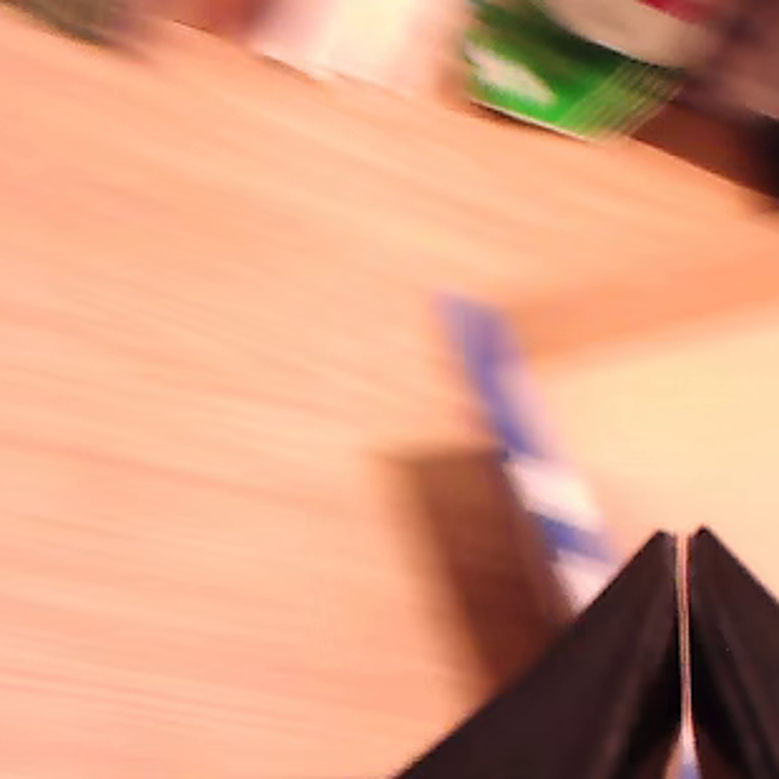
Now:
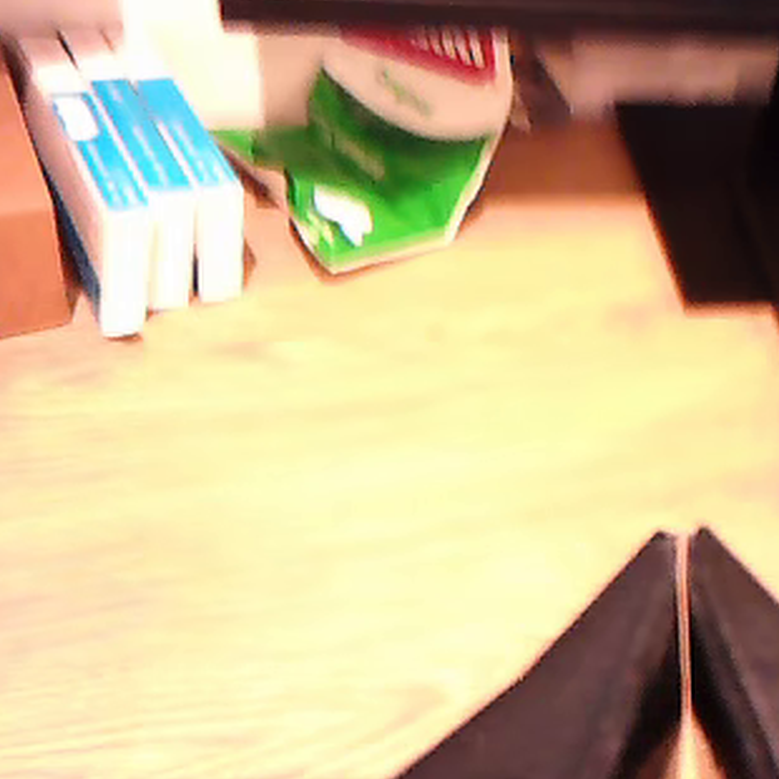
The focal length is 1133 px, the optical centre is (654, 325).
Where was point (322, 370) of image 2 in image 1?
[460, 173]
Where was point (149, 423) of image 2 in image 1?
[302, 141]
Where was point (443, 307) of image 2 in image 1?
[575, 178]
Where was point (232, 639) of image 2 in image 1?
[329, 312]
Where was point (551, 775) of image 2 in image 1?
on the gripper
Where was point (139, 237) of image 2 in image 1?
out of view
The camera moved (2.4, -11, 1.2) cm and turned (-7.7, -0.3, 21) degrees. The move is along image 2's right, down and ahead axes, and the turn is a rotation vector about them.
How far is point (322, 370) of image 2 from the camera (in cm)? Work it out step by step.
In image 1: (460, 173)
Lens distortion: small
Without the rotation = (460, 173) rotated by (7.7, 0.3, -21) degrees = (391, 99)
Shift in y = 99 - 370 = -271 px
Pixels from centre = 99 - 325 = -226 px
Depth = (focal length * move down - pixels from centre * move ahead) / shift = (1133 * (-11) - (-226) * 1.2) / (-271) = (-12463 - (-271.2)) / (-271) = -12191.8 / (-271) = 45.0 cm
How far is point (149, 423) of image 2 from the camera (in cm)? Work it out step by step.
In image 1: (302, 141)
Lens distortion: small
Without the rotation = (302, 141) rotated by (7.7, 0.3, -21) degrees = (229, 127)
Shift in y = 127 - 423 = -296 px
Pixels from centre = 127 - 325 = -198 px
Depth = (focal length * move down - pixels from centre * move ahead) / shift = (1133 * (-11) - (-198) * 1.2) / (-296) = (-12463 - (-237.6)) / (-296) = -12225.4 / (-296) = 41.3 cm
